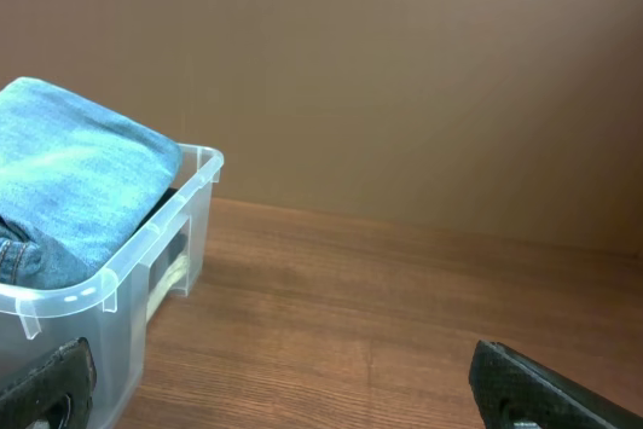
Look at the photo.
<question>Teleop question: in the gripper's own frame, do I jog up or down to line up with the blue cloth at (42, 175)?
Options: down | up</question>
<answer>down</answer>
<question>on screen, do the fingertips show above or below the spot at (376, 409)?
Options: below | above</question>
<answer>above</answer>
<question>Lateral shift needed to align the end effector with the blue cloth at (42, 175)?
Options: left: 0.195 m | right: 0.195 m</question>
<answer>left: 0.195 m</answer>
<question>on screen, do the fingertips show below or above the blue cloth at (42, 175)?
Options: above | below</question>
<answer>below</answer>
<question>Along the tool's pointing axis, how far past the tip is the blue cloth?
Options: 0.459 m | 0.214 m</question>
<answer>0.214 m</answer>
